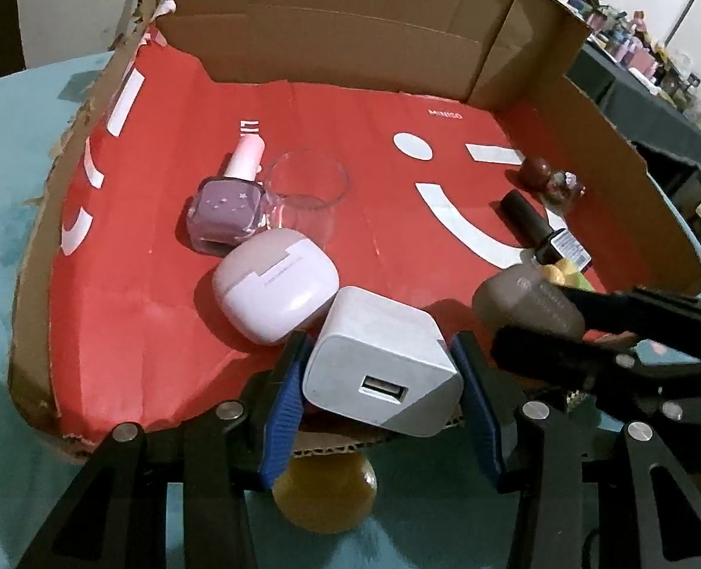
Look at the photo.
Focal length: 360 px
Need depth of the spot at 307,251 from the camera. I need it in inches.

About 6 inches from the camera.

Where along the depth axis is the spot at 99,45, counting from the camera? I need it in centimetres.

The spot at 99,45 sits about 86 centimetres away.

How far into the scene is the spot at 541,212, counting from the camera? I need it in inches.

Estimated at 10 inches.

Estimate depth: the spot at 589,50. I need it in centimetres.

I'd estimate 79 centimetres.

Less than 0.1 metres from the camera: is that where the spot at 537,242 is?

no

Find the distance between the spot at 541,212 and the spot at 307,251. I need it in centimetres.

Roughly 20 centimetres.

